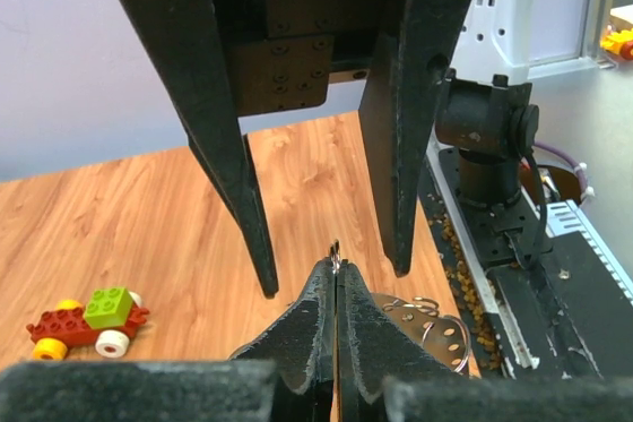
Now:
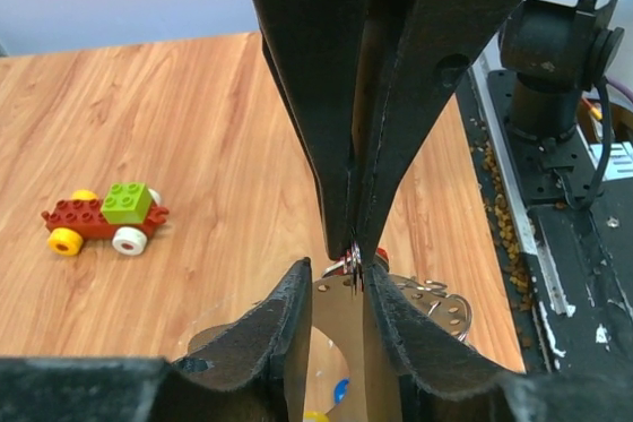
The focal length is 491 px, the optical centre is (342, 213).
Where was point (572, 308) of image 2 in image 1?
[536, 360]
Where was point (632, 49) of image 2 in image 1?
[563, 117]
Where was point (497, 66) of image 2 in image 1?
[441, 143]
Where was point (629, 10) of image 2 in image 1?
[557, 84]
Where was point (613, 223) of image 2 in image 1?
[564, 275]
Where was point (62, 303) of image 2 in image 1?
hidden
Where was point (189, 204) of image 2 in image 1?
[169, 302]
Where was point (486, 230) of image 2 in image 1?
[449, 295]
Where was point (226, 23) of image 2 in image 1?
hidden
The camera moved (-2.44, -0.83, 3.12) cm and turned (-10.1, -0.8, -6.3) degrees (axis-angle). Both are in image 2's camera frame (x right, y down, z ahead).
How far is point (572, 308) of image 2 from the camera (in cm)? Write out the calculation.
Match in image 1: (536, 360)
Lens distortion: small
Without the rotation = (536, 360) rotated by (10.1, 0.8, 6.3) degrees = (524, 290)
Shift in x = 524 - 572 = -48 px
Pixels from centre = 524 - 342 = 182 px
Depth = (focal length · move right - pixels from centre · move ahead) / shift = (491 · (-2.44) - 182 · 3.12) / (-48) = (-1198.04 - 567.84) / (-48) = -1765.88 / (-48) = 36.8 cm
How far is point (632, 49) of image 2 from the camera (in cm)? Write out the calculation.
Match in image 1: (563, 117)
Lens distortion: small
Without the rotation = (563, 117) rotated by (10.1, 0.8, 6.3) degrees = (597, 49)
Shift in x = 597 - 632 = -35 px
Pixels from centre = 597 - 342 = 255 px
Depth = (focal length · move right - pixels from centre · move ahead) / shift = (491 · (-2.44) - 255 · 3.12) / (-35) = (-1198.04 - 795.6) / (-35) = -1993.64 / (-35) = 57.0 cm
